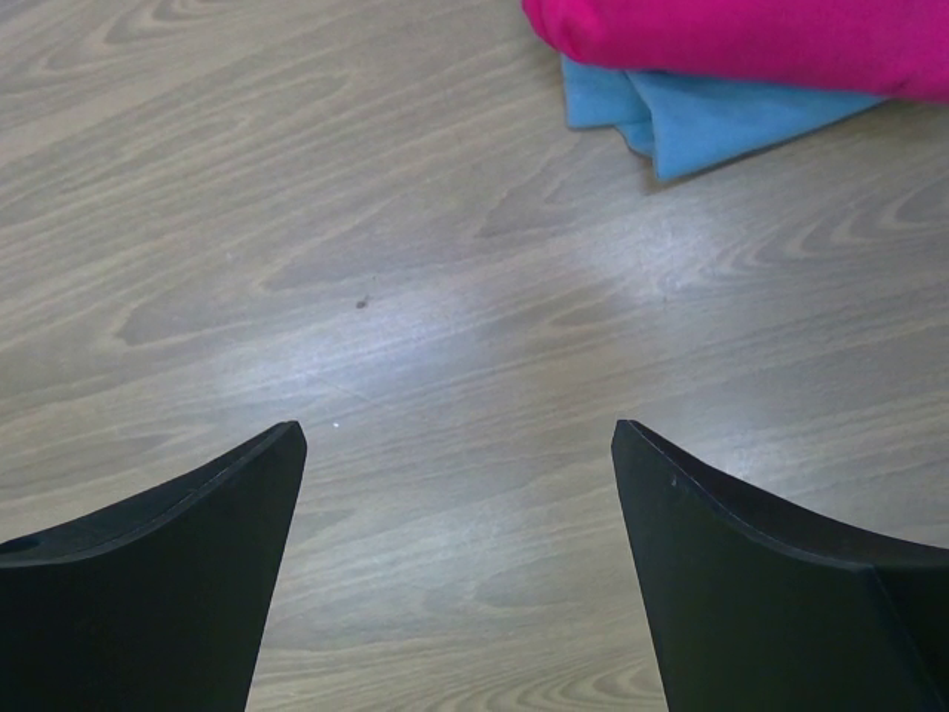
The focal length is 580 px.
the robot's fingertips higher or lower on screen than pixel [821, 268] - lower
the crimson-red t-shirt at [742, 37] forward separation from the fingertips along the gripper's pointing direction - 15.5 cm
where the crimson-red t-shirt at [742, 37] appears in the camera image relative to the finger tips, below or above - above
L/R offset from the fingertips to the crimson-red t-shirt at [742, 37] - right 10.8 cm
